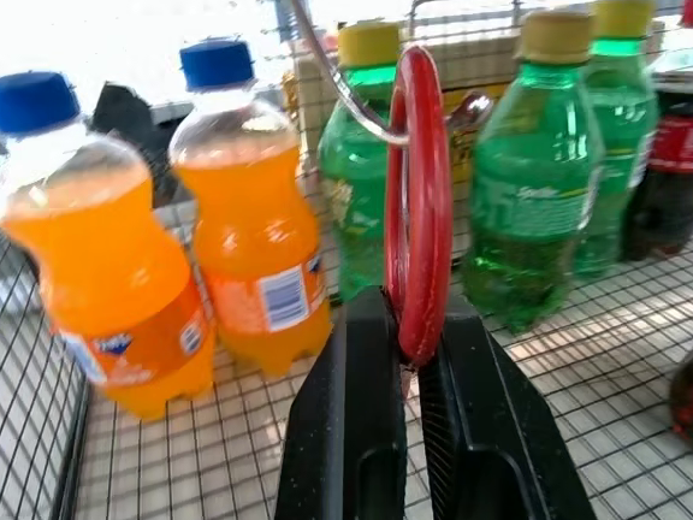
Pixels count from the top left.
From where the picture was taken, the spot at pixel x=520, y=187 is about 234 mm away.
Between the spot at pixel x=517, y=86 and the spot at pixel x=106, y=303, the one closer to the camera is the spot at pixel x=106, y=303.
Going straight from the spot at pixel x=298, y=76 to the spot at pixel x=501, y=386 covers 325 mm.
Between the spot at pixel x=298, y=76 and the spot at pixel x=605, y=72, the one lying at greater depth is the spot at pixel x=298, y=76.
The distance between the camera and the spot at pixel x=501, y=386 comes out to 64 mm.
The camera depth at the spot at pixel x=111, y=379 is 217 mm.
As the crow flies, the spot at pixel x=520, y=187 to the spot at pixel x=111, y=379 is 213 mm.
